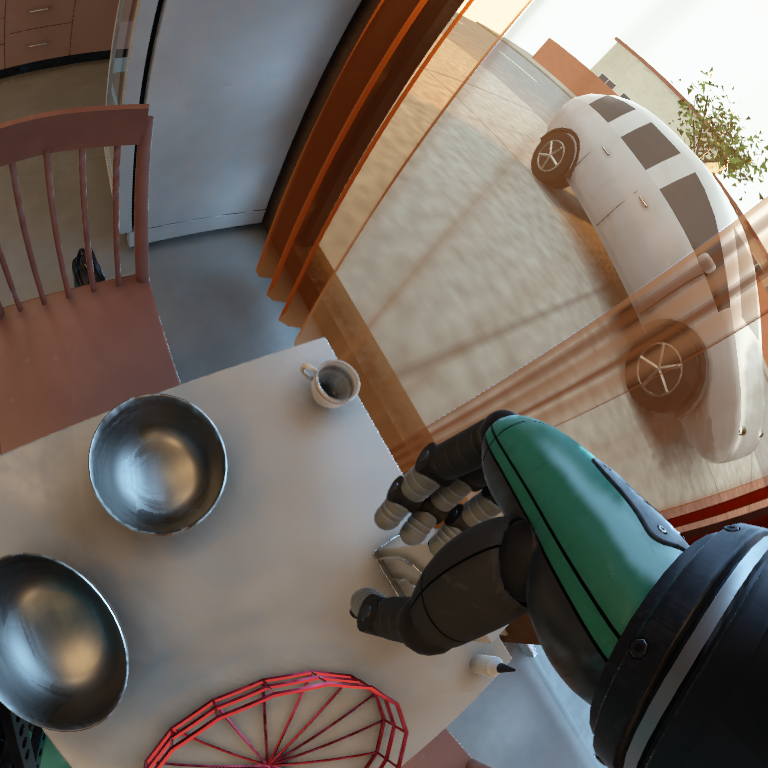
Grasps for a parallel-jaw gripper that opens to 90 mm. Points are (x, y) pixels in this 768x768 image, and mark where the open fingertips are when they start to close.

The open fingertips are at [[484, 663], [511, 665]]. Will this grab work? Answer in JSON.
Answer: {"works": true}

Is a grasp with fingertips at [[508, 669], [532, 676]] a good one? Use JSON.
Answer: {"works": false, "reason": "misses"}

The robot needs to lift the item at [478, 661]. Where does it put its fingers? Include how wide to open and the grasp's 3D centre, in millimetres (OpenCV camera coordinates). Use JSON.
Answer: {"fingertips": [[491, 684], [501, 650]], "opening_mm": 51, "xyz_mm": [156, 393, 438]}

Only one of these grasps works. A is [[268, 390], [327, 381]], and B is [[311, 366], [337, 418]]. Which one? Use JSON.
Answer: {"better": "B", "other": "slips"}

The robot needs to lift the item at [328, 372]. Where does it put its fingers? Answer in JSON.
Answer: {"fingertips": [[307, 369], [352, 409]]}

